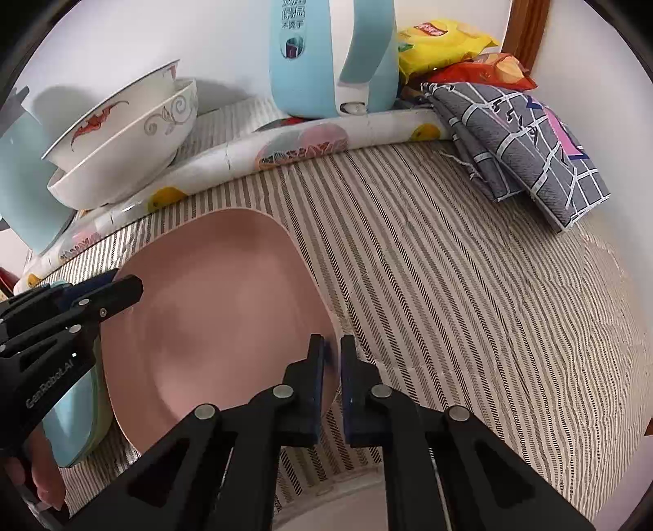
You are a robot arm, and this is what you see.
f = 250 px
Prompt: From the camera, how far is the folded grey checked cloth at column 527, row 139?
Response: around 17.7 centimeters

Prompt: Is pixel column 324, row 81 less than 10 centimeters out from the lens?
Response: no

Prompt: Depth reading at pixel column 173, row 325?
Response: around 13.8 centimeters

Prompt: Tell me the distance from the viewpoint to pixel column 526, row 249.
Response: around 16.8 centimeters

